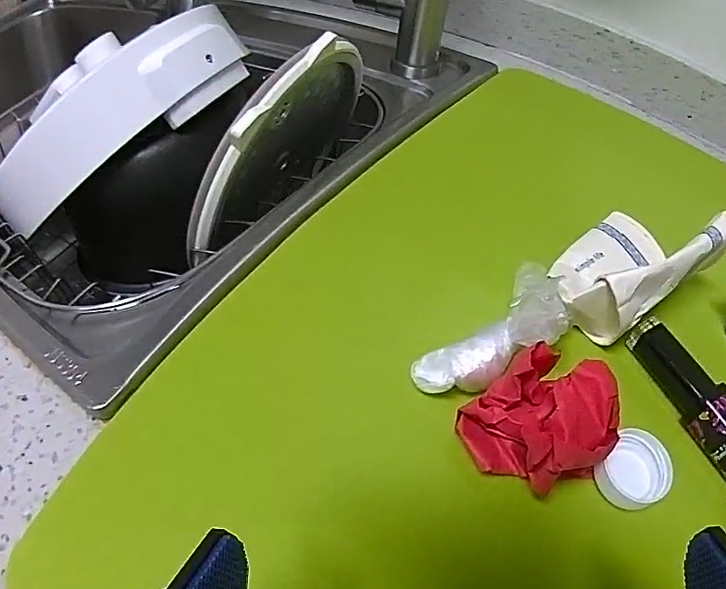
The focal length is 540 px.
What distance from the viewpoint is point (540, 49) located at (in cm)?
43.8

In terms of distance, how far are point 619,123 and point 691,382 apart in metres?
0.262

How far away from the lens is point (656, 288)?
0.208m

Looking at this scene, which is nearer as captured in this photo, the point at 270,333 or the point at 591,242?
the point at 270,333

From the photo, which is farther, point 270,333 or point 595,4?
point 595,4

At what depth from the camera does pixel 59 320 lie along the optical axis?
24.5cm

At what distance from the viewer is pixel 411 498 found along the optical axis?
0.607 feet

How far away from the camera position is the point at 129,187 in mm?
313

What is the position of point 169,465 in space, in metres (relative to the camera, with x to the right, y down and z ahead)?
(-0.076, 0.061, 0.191)

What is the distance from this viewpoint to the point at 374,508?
18.2 cm

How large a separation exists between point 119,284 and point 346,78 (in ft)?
0.683

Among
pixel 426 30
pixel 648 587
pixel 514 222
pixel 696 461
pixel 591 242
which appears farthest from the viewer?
pixel 426 30

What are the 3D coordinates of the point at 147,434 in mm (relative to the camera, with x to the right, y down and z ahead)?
(-87, 51, 199)

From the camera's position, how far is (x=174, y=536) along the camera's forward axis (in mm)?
172

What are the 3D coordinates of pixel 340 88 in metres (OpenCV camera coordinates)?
(-0.019, -0.139, 0.348)

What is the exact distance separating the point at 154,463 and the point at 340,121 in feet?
0.861

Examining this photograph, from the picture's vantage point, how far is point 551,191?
1.022 feet

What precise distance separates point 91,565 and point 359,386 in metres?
0.128

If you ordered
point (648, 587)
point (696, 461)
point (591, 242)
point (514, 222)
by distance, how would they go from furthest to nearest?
point (514, 222) > point (591, 242) > point (696, 461) > point (648, 587)

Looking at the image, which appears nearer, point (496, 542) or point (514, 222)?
point (496, 542)

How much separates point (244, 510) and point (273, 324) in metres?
0.084

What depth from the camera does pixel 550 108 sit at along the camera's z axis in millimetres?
387

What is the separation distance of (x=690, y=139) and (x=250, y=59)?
38.6 cm
